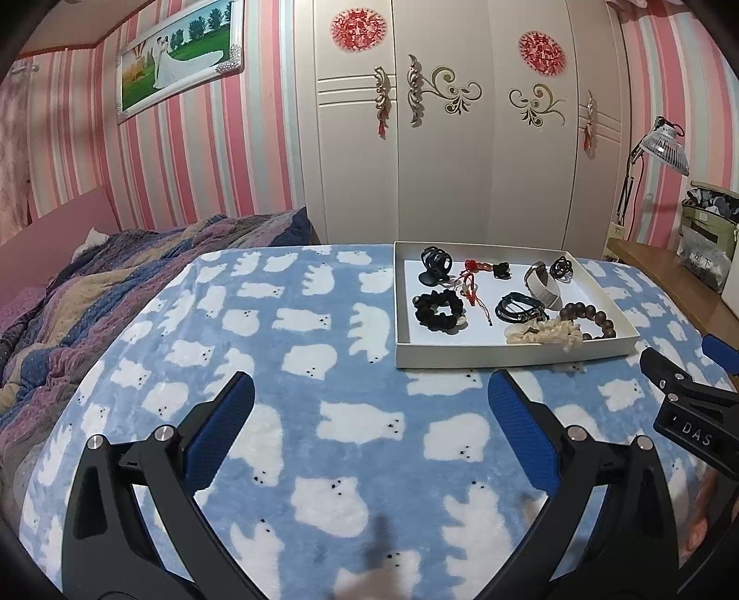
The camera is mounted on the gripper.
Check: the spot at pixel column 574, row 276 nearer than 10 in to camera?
No.
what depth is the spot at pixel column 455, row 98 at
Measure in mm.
~884 mm.
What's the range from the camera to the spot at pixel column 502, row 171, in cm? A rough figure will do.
~102 cm.
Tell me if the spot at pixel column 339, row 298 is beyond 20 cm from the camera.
Yes.
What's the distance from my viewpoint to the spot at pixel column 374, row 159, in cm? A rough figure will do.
~106 cm.
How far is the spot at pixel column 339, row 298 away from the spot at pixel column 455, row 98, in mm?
~992 mm.
